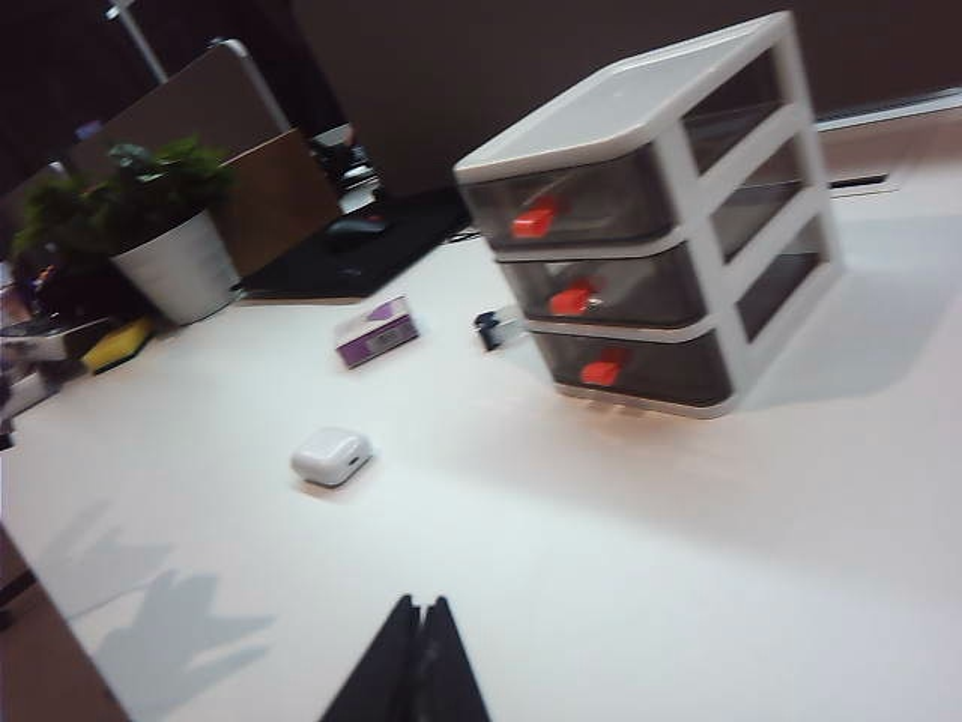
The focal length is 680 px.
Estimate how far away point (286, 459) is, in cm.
53.9
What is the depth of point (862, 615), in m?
0.246
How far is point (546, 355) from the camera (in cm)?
44.3
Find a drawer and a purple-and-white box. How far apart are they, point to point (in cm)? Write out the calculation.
Drawer: pixel (686, 372), depth ≈ 36.4 cm
Purple-and-white box: pixel (382, 330), depth ≈ 63.0 cm
Difference across the image ≈ 20.6 cm
Depth difference = 63.0 − 36.4 = 26.6 cm
Distance = √(difference across the image² + depth difference²) = √(20.6² + 26.6²) = 33.6 cm
